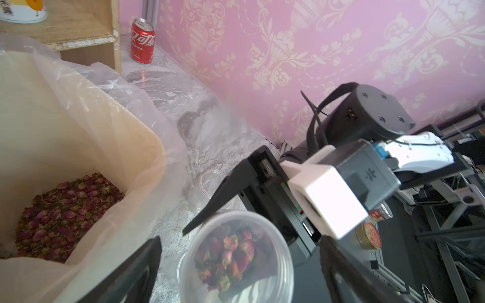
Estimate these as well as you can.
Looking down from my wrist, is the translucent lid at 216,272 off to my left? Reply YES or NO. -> YES.
